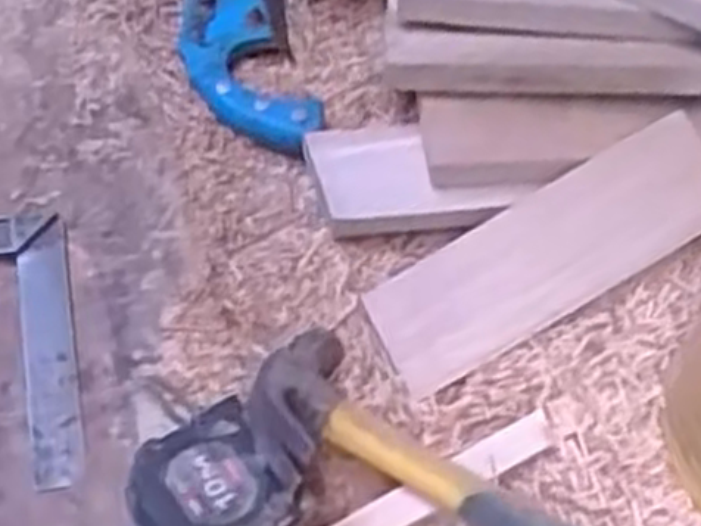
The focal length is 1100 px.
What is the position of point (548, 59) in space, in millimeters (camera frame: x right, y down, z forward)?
(128, -132, 728)

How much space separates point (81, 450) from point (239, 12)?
1.171ft

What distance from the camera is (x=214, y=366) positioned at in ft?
2.12

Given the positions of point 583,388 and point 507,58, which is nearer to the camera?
point 583,388

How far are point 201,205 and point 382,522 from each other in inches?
9.82

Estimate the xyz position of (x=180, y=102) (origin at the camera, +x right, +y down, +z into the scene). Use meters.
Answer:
(-0.119, -0.113, 0.766)

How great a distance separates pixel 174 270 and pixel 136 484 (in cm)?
16.7

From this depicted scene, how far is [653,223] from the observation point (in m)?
0.68

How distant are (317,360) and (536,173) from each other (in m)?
0.19

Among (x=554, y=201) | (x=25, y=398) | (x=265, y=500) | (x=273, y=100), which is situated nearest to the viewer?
(x=265, y=500)

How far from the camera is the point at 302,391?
59.7 cm

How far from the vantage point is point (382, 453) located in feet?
1.94

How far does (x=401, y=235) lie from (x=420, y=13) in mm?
152

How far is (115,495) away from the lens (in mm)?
582

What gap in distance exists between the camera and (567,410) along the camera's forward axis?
648 millimetres

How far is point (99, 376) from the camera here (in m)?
0.64

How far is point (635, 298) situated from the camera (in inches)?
26.86

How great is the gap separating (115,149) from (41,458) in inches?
9.11

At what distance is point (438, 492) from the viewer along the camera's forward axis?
585 mm

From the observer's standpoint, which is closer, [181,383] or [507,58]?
[181,383]

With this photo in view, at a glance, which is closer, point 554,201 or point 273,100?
point 554,201

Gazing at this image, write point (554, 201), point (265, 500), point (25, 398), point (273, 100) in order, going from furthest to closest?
point (273, 100) > point (554, 201) > point (25, 398) > point (265, 500)

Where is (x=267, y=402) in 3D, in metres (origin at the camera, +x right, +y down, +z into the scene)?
(-0.044, 0.074, 0.580)
